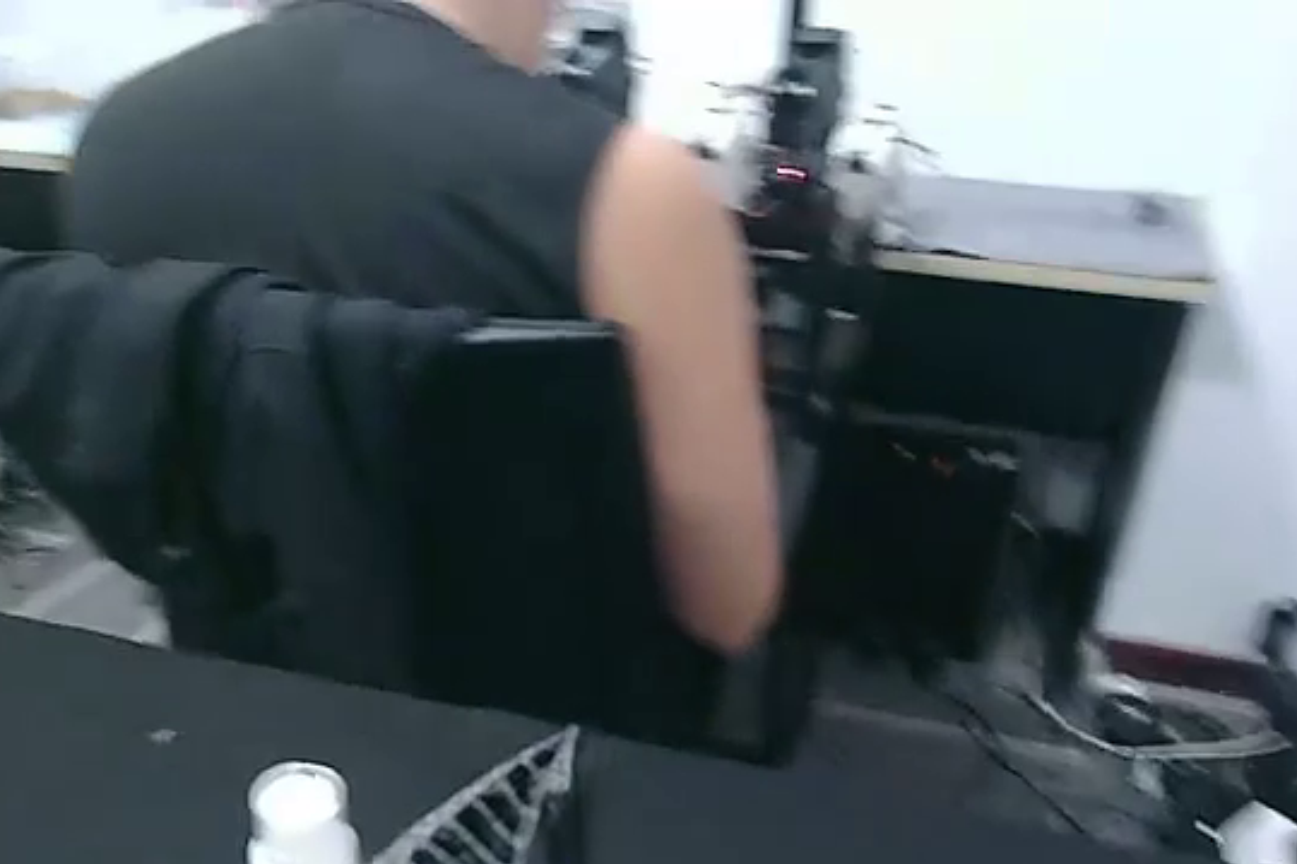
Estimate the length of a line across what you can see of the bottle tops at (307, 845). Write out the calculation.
True span: about 2.6 cm
Edge pixels: (249, 845), (359, 845)
Span in pixels = 359 - 249 = 110 px
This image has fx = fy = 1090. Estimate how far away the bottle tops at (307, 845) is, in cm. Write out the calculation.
Depth = focal length * true span / span in pixels = 1090 * 2.6 / 110 = 25.8 cm
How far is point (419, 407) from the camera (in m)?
0.572
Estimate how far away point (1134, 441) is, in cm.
155.9
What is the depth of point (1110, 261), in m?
1.340
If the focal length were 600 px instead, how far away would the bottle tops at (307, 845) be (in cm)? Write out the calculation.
Depth = focal length * true span / span in pixels = 600 * 2.6 / 110 = 14.2 cm
